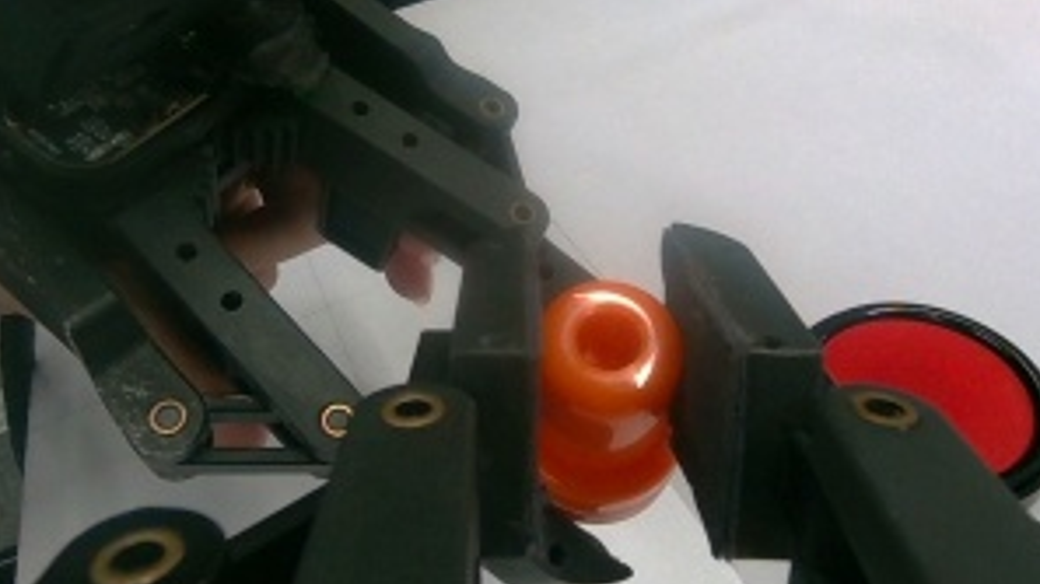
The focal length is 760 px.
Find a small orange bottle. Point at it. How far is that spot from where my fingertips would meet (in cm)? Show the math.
Where the fingertips would meet: pixel (594, 305), depth: about 11.2 cm
Small orange bottle: pixel (611, 361), depth: about 9.1 cm
Forward = object depth - fingertip depth = 9.1 - 11.2 = -2.1 cm
Right of the fingertips: about 0.0 cm
Down from the fingertips: about 0.5 cm
Distance = sqrt(forward^2 + right^2 + down^2) = sqrt((-2.1)^2 + 0.0^2 + 0.5^2) = 2.2 cm
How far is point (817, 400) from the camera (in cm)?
7.2
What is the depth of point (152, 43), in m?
0.111
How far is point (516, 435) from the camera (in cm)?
7.5
